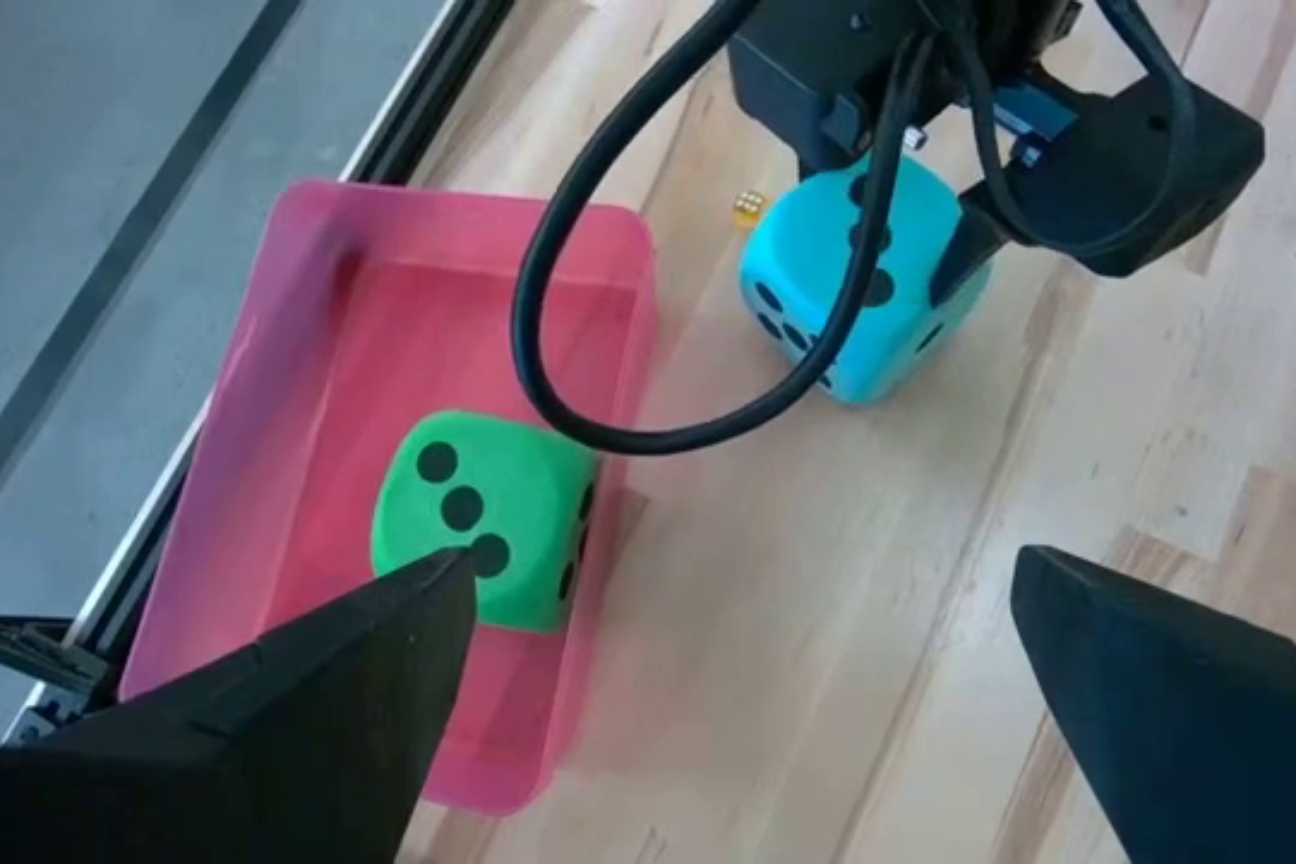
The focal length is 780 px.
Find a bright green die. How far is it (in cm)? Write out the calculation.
Position in the image: (493, 519)
Edges: (381, 493), (581, 543)
Size in pixels = √((581 - 381)² + (543 - 493)²) = 206 px
True size ≈ 8.2 cm
Distance from the camera = focal length · true size / size in pixels = 780 · 8.2 / 206 = 31.0 cm
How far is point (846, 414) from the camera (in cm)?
37.5
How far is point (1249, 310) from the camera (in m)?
0.36
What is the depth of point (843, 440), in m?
0.37
